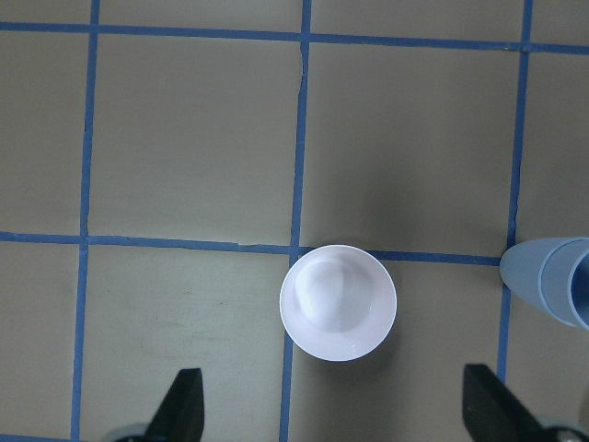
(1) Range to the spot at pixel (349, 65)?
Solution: The range from the camera to the spot at pixel (349, 65) is 47.4 cm.
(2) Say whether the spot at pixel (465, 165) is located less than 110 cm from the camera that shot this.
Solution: Yes
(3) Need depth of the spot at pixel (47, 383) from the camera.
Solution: From the lens, the spot at pixel (47, 383) is about 48.9 cm away.
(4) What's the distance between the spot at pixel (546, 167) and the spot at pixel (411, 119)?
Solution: In the real scene, the spot at pixel (546, 167) and the spot at pixel (411, 119) are separated by 15.7 cm, point to point.
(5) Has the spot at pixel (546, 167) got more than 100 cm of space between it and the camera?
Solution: No
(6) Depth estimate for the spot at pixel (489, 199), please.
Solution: The camera sees the spot at pixel (489, 199) at a depth of 47.3 cm.
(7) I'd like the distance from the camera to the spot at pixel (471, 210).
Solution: The distance between the lens and the spot at pixel (471, 210) is 47.4 cm.
